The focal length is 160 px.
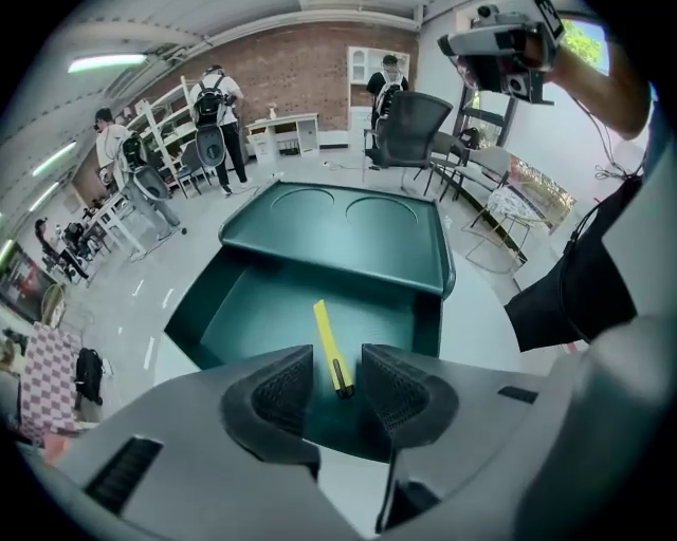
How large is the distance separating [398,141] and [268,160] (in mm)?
3249

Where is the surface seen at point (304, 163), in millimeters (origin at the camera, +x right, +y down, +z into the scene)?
(-746, -2159, 2920)

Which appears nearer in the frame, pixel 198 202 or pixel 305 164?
pixel 198 202

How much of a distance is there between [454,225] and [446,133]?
4.735 feet

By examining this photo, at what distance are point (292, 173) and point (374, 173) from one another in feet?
4.823

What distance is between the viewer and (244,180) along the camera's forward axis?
2375 mm

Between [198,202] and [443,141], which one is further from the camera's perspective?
[198,202]

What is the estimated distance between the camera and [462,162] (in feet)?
5.272

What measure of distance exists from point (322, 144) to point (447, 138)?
3131 mm

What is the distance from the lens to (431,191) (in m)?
2.156

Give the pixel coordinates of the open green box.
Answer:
(264, 316)

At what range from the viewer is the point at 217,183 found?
264.8 cm

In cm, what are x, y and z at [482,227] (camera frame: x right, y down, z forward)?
(182.6, -50.4, 160.4)

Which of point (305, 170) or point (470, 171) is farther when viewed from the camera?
point (305, 170)

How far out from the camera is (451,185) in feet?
7.503

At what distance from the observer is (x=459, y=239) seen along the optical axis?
59.93 inches

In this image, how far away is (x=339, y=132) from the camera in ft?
11.045

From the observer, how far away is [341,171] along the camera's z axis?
100.86 inches
